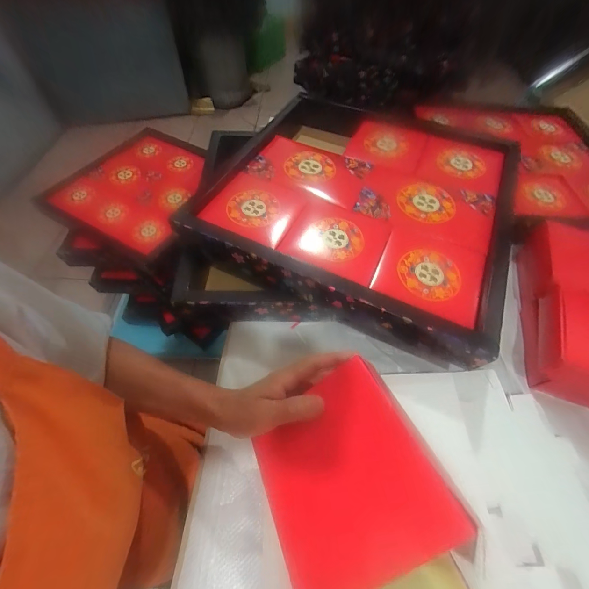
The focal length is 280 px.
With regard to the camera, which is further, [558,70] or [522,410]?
[558,70]

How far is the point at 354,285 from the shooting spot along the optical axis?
0.333 m

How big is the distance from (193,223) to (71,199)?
2.199 feet

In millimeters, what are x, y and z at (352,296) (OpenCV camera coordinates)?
(67, 2, 326)

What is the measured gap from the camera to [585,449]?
1.139ft

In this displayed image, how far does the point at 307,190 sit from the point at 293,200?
0.036m

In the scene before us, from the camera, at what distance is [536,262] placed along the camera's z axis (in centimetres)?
45.8

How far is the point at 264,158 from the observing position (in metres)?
0.483

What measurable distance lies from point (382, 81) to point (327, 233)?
73.0 cm

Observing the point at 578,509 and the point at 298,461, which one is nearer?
the point at 298,461

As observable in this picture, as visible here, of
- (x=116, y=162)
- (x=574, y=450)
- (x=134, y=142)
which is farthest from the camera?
(x=134, y=142)

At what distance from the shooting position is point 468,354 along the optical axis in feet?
1.021

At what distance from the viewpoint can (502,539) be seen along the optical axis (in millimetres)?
286

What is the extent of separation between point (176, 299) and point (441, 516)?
35.1cm

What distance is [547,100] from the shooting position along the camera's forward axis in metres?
1.033

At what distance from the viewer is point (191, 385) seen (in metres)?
0.290

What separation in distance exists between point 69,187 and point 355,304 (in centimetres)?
90.3

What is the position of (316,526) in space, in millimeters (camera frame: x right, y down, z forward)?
(16, 166, 202)

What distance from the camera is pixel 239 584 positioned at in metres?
0.277

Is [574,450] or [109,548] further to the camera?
[574,450]

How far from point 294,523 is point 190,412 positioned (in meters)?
0.134

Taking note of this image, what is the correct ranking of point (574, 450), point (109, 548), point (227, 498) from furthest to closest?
point (574, 450) > point (227, 498) > point (109, 548)

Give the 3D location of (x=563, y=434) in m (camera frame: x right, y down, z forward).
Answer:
(0.336, 0.175, 0.352)
